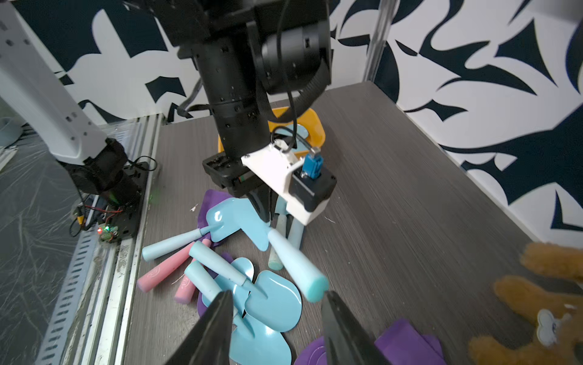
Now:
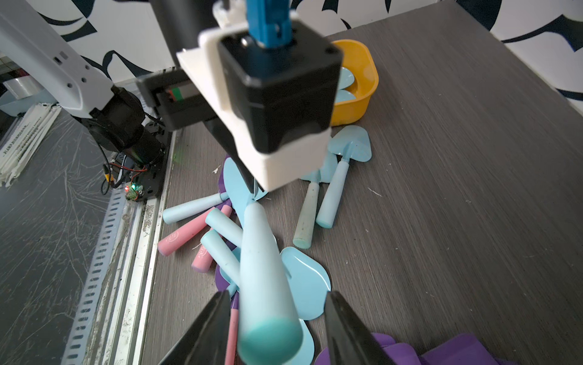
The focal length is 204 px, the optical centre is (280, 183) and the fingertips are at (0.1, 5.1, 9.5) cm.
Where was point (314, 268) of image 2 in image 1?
[286, 286]
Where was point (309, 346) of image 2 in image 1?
[288, 354]
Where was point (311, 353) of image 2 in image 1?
[289, 360]
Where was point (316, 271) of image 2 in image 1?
[288, 288]
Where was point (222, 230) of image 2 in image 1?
[204, 260]
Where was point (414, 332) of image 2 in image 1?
[367, 327]
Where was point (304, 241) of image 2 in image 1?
[278, 262]
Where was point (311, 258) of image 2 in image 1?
[284, 278]
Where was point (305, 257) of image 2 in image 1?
[278, 277]
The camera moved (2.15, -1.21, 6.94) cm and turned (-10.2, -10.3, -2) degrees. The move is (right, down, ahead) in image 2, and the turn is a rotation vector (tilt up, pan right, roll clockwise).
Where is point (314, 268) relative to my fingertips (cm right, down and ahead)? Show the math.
Match in image 1: (286, 286)
Lens distortion: small, but non-square pixels can throw off triangulation
Estimated depth ≈ 28.4 cm
Right of the camera ≈ 4.7 cm
Down from the camera ≈ 10.9 cm
Offset = (right, down, depth) - fingertips = (4.7, 10.9, 28.4) - (0.1, 5.1, 9.5) = (4.6, 5.8, 18.9) cm
Between the fingers? no
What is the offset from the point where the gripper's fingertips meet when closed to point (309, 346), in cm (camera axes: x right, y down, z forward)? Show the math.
Match in image 1: (288, 354)
Lens distortion: small
With the camera's turn undone = (288, 354) rotated by (10.2, 10.3, 2) degrees = (317, 303)
Shift in y = 303 - 346 = -43 px
Pixels from centre = 303 - 183 = 120 px
Depth = (focal length · move down - pixels from centre · move ahead) / shift = (204 · (-1.21) - 120 · 6.94) / (-43) = (-246.84 - 832.8) / (-43) = -1079.64 / (-43) = 25.1 cm
Right of the camera ≈ 3.6 cm
Down from the camera ≈ 18.6 cm
Offset = (right, down, depth) - fingertips = (3.6, 18.6, 25.1) - (0.1, 5.1, 9.5) = (3.5, 13.5, 15.6) cm
Between the fingers? no
